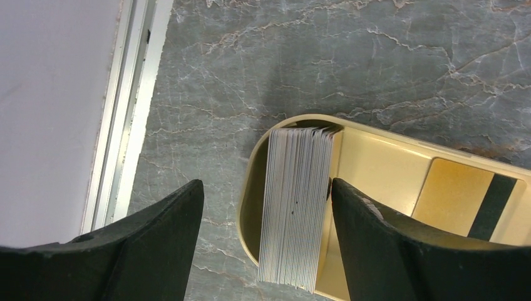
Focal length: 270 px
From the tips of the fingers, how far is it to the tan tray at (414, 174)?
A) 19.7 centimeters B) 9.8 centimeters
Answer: B
